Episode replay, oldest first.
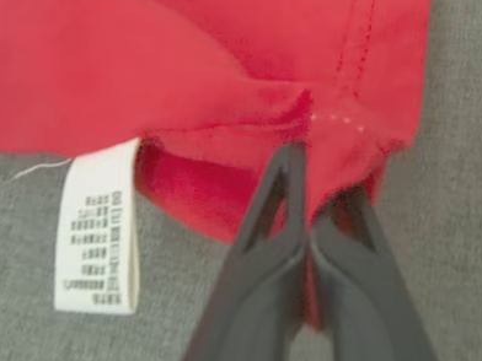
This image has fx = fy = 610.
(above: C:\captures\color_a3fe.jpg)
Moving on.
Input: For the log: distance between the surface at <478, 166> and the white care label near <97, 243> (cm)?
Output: Estimated: 9 centimeters.
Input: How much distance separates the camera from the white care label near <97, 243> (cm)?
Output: The depth is 12 centimeters.
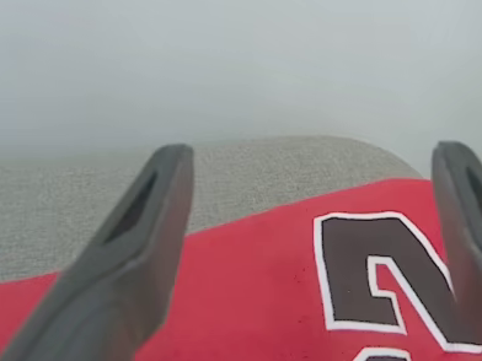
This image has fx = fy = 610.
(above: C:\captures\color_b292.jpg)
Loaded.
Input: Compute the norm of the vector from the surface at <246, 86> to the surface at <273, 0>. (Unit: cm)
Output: Straight line: 8 centimeters.
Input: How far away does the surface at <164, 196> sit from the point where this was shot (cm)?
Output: The camera is 10 centimeters from the surface at <164, 196>.
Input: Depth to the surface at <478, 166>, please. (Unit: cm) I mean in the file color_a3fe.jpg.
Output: I'd estimate 15 centimeters.
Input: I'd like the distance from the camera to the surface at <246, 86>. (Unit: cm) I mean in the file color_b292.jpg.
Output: Approximately 51 centimeters.
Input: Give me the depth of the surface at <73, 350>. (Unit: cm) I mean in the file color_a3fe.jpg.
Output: 17 centimeters from the camera.
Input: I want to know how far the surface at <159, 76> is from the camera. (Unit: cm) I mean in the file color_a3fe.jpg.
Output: Roughly 16 centimeters from the viewpoint.
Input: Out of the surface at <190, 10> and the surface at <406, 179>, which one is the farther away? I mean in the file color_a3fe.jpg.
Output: I'd go with the surface at <190, 10>.
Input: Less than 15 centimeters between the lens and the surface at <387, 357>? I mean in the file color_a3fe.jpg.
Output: yes
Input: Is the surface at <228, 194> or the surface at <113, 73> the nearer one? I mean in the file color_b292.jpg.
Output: The surface at <228, 194> is closer to the camera.
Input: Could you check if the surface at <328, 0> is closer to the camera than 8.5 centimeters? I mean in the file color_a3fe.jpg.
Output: no
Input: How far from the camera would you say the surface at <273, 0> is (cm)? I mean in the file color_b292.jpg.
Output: The depth is 45 centimeters.
